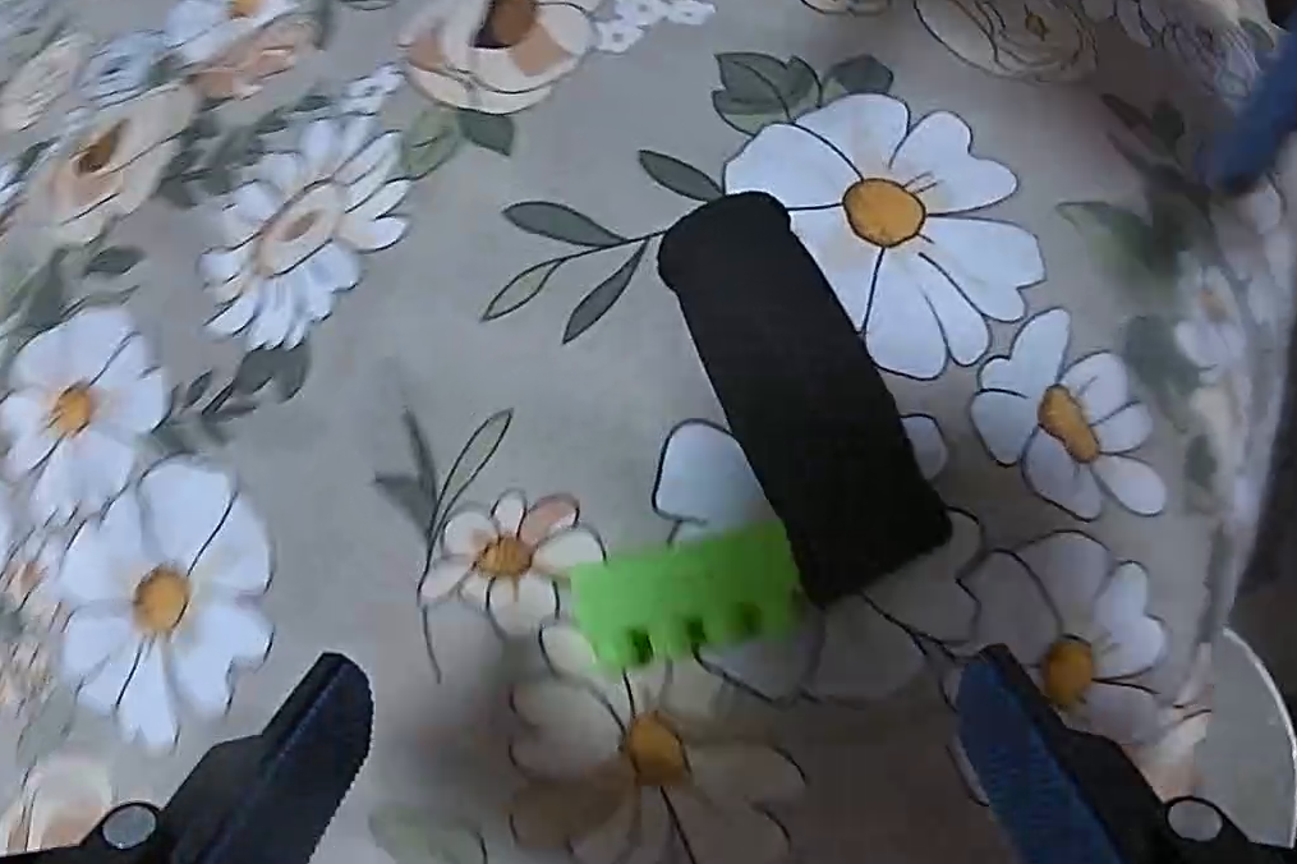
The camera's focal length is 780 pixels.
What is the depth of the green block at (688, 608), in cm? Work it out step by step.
Actual span ≈ 2.1 cm
Edges: (674, 545), (698, 651)
Span in the image = √((698 - 674)² + (651 - 545)²) = 109 px
Distance = focal length × actual span / span in the image = 780 × 2.1 / 109 = 15.0 cm
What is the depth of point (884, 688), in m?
0.16
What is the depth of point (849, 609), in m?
0.16
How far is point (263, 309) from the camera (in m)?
0.20
